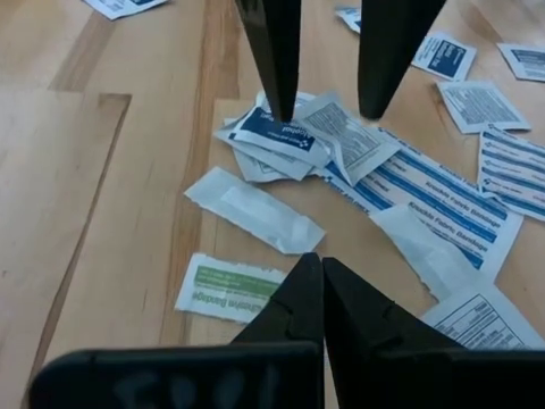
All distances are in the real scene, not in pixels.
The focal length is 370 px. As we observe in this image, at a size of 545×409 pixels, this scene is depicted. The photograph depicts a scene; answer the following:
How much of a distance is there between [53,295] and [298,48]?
4.68 inches

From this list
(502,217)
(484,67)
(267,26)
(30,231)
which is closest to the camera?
(267,26)

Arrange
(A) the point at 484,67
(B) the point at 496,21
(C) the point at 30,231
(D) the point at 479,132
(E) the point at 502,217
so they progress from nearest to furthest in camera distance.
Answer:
(C) the point at 30,231
(E) the point at 502,217
(D) the point at 479,132
(A) the point at 484,67
(B) the point at 496,21

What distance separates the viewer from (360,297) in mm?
77

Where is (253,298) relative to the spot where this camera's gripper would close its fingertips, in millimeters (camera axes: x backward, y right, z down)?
(-25, -23, 14)

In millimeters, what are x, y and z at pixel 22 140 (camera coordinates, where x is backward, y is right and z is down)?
(-174, -115, -29)

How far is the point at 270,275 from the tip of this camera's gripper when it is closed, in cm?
3.6

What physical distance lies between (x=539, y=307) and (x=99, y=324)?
0.165 metres

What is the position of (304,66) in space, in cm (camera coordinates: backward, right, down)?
(-23.4, 2.1, -8.8)

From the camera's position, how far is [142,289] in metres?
0.133

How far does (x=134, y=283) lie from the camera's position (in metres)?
0.134

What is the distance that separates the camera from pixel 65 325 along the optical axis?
0.405ft

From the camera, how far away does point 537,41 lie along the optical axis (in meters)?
0.289

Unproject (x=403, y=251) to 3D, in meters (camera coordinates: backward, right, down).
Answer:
(-0.150, 0.054, 0.020)

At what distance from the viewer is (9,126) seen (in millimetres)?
179

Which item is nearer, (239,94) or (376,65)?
(376,65)

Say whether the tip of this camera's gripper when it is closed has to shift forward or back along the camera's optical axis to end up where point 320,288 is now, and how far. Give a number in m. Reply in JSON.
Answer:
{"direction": "back", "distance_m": 0.026}

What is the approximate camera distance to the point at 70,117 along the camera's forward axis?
7.33 inches

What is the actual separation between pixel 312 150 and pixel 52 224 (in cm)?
11.7

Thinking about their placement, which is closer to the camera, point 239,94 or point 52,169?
point 52,169

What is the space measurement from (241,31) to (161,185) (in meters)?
0.146

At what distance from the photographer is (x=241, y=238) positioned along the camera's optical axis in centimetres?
15.0

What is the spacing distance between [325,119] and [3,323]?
0.523ft

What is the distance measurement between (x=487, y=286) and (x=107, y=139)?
0.181 m

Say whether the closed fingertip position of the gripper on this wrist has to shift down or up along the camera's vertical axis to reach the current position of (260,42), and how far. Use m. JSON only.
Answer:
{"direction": "up", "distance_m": 0.073}

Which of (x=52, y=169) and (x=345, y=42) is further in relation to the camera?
(x=345, y=42)

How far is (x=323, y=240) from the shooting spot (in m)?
0.152
